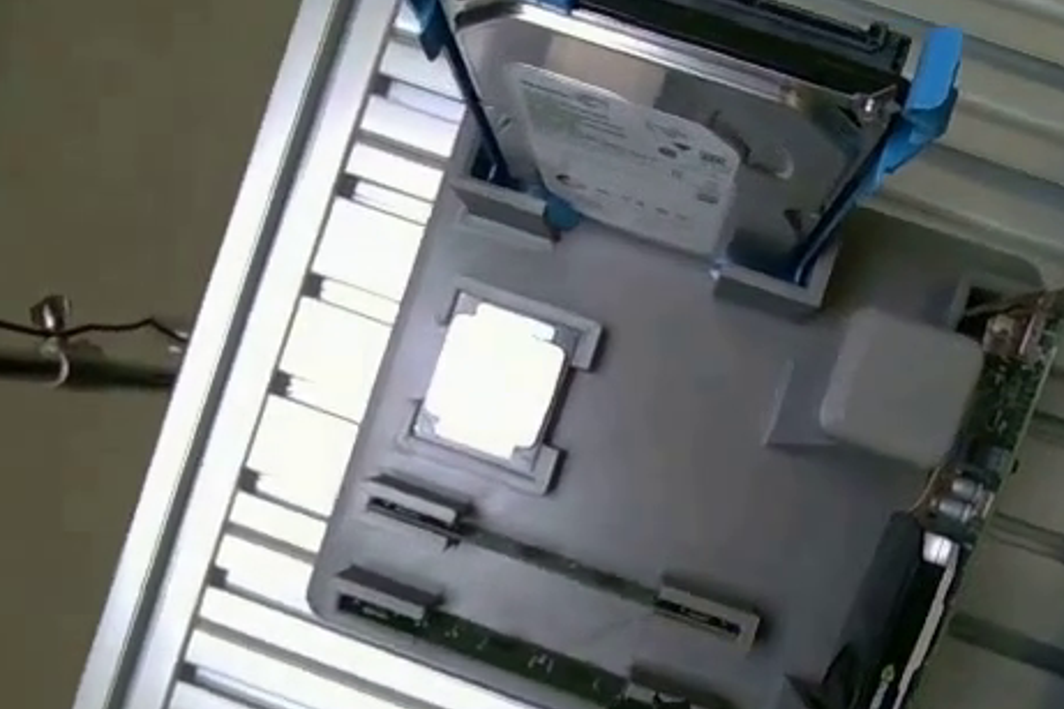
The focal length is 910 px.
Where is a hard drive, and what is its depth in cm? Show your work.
Pixel: (640, 123)
Opposite edges: (428, 20), (892, 169)
Apparent span = √((892 − 428)² + (169 − 20)²) = 487 px
True span ≈ 10.9 cm
Distance = focal length × true span ÷ apparent span = 910 × 10.9 ÷ 487 = 20.4 cm
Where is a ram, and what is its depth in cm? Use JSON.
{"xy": [508, 650], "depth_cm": 32.4}
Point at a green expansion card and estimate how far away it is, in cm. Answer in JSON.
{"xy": [998, 407], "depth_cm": 26.6}
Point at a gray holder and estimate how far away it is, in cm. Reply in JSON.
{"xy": [698, 467], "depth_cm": 32.9}
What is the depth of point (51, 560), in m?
1.229
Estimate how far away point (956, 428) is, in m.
0.188
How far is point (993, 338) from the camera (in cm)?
27.0
